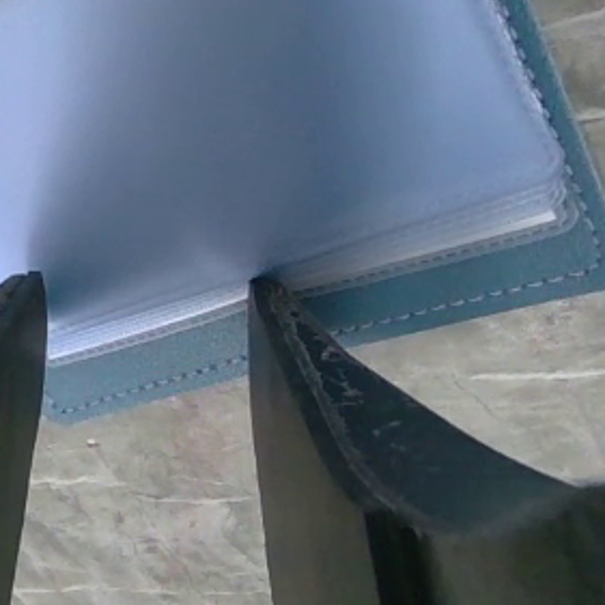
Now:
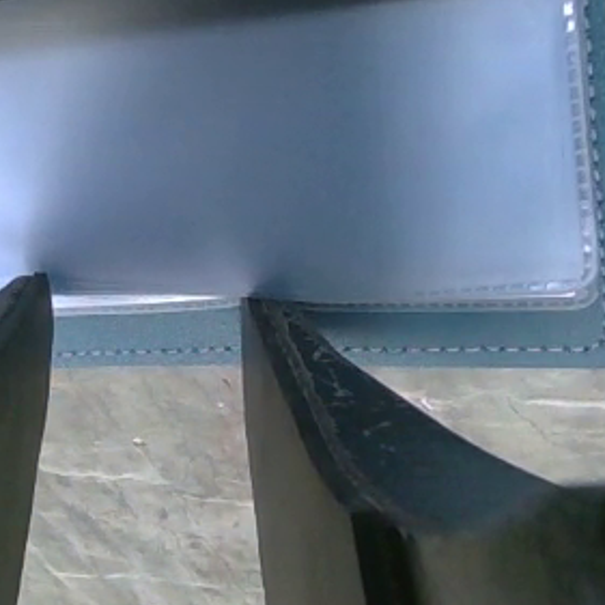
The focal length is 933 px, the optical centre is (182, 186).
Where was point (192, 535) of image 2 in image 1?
[149, 538]
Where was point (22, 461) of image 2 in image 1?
on the gripper
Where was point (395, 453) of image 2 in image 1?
on the gripper
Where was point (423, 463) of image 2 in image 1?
on the gripper
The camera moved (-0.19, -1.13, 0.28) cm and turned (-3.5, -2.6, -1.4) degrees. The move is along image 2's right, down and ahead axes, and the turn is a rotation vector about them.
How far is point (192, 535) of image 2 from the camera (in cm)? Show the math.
In image 1: (149, 538)
Lens distortion: small
Without the rotation = (149, 538) rotated by (3.5, 2.6, 1.4) degrees = (184, 474)
Disparity in y = 474 - 535 = -61 px
Pixels from centre = 474 - 186 = 288 px
Depth = (focal length × move down - pixels from centre × move ahead) / disparity = (933 × (-1.13) - 288 × 0.28) / (-61) = (-1054.29 - 80.64) / (-61) = -1134.93 / (-61) = 18.6 cm
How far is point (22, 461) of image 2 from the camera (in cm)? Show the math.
In image 1: it moves with the camera, so can't triangulate
Depth ≈ 12.1 cm
